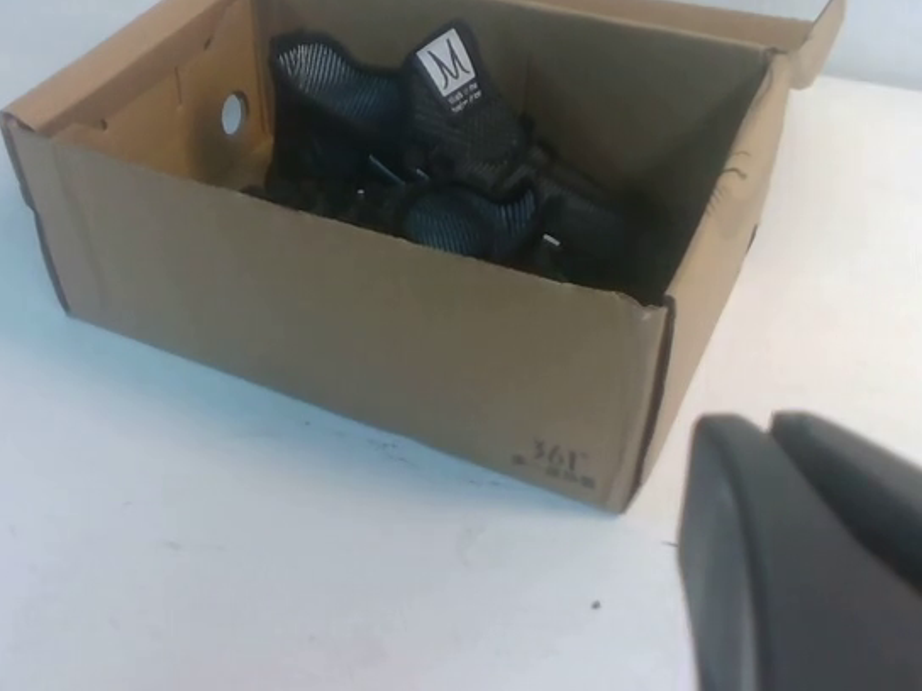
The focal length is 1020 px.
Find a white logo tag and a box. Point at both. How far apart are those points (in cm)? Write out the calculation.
White logo tag: at (444, 60), depth ~ 52.9 cm
Box: at (546, 381), depth ~ 41.4 cm
Gap across the image ~ 16.1 cm
Depth gap = 52.9 - 41.4 = 11.5 cm
Total distance = sqrt(gap across the image**2 + depth gap**2) = sqrt(16.1**2 + 11.5**2) = 19.8 cm
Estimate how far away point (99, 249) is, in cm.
50.1
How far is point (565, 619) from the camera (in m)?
0.415
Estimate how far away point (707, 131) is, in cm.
54.0
